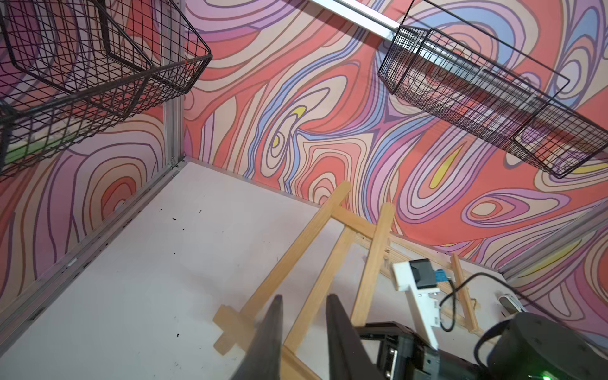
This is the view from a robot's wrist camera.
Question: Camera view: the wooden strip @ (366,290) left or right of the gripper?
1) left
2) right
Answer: 2) right

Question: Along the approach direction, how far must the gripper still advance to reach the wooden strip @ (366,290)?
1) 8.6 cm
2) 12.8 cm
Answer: 2) 12.8 cm

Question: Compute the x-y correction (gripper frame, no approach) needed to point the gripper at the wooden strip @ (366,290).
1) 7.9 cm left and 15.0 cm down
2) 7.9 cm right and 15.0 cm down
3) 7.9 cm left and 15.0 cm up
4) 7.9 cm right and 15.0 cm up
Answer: 2) 7.9 cm right and 15.0 cm down

